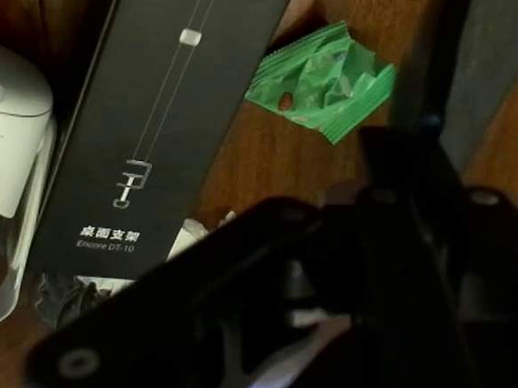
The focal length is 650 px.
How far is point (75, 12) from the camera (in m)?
0.386
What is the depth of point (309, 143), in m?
0.490
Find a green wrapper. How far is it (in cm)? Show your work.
Location: (323, 79)
Edge pixels: (290, 119), (357, 43)
Size in the image = sqrt((357 - 290)**2 + (119 - 43)**2) = 101 px
Real size ~ 6.8 cm
Distance = focal length * real size / size in the image = 650 * 6.8 / 101 = 43.8 cm
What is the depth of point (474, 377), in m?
0.074
